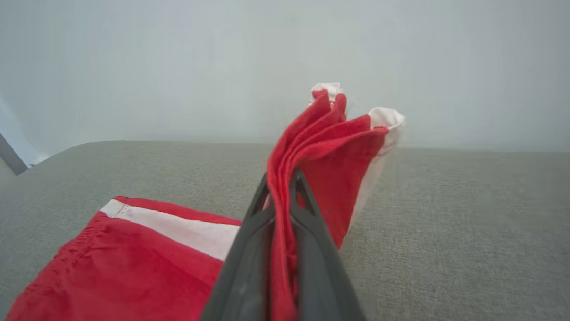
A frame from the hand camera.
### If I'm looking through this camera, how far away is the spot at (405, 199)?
Roughly 9.5 inches.

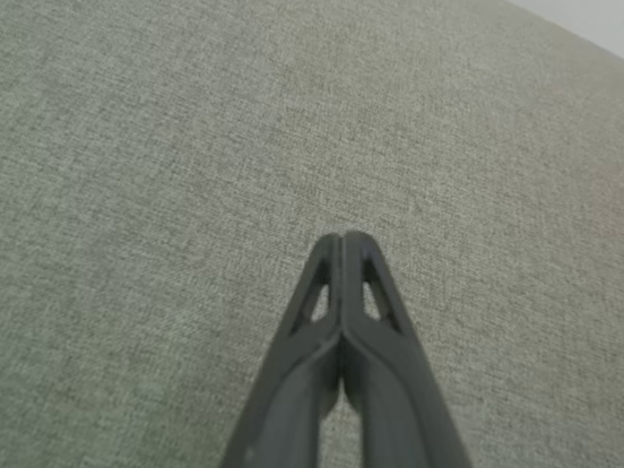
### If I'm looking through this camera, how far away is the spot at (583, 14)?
Roughly 21.8 inches.

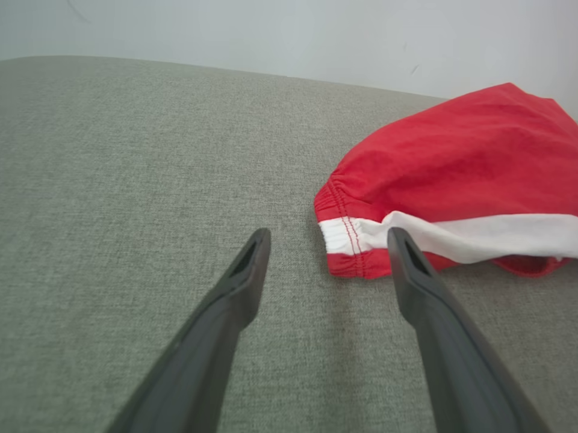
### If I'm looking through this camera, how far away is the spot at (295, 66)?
Roughly 20.5 inches.

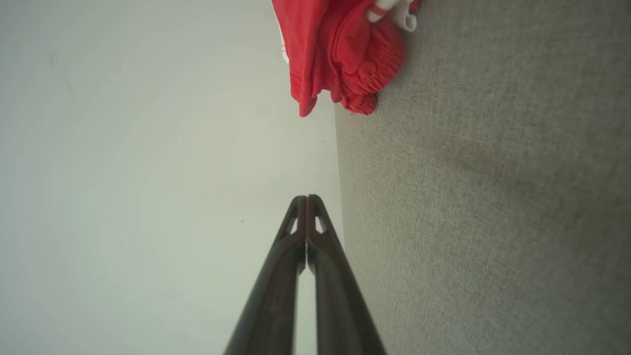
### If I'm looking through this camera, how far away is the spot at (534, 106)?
Roughly 3.9 inches.

